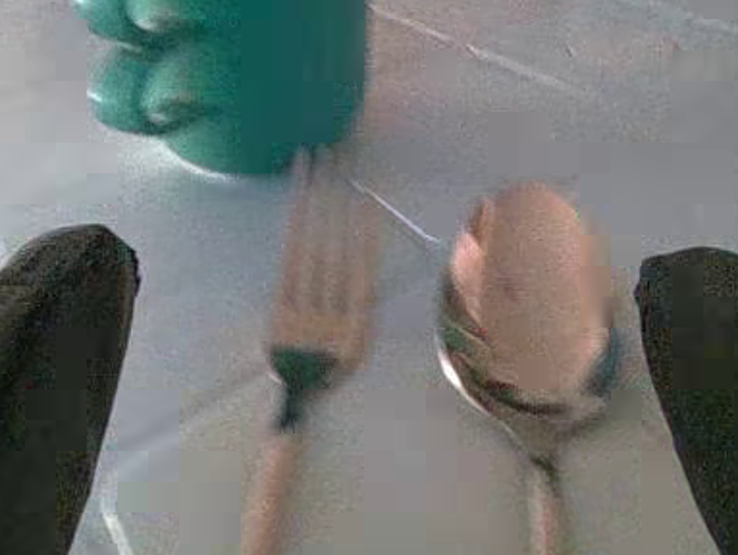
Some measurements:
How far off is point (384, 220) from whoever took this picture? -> 21.6 centimeters
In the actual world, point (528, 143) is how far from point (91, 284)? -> 19.5 centimeters
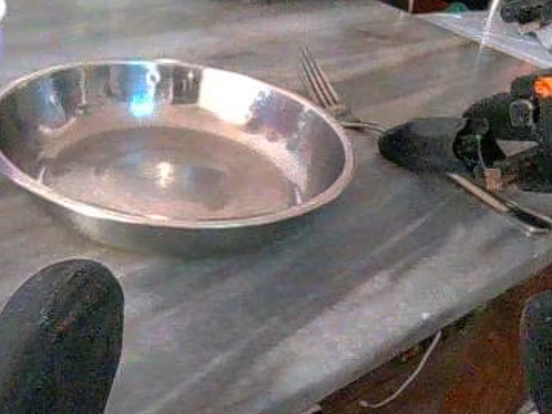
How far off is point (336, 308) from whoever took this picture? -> 23.3 centimeters
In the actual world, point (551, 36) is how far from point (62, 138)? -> 21.4 centimeters
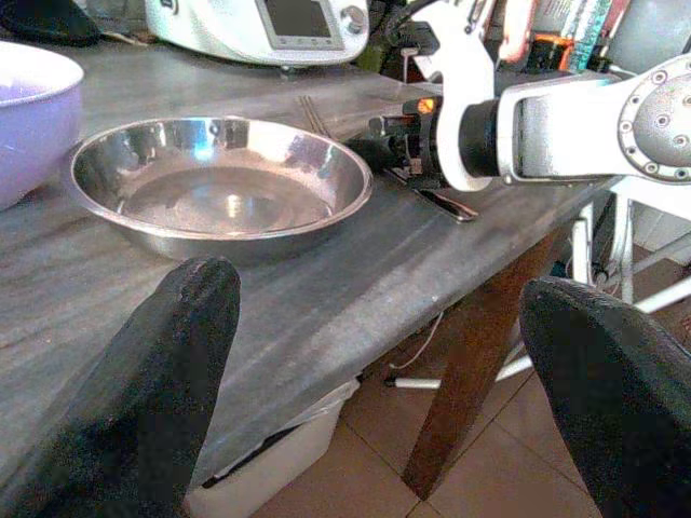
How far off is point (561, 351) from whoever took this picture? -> 8.6 centimeters
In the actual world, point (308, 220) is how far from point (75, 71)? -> 15.0 centimeters
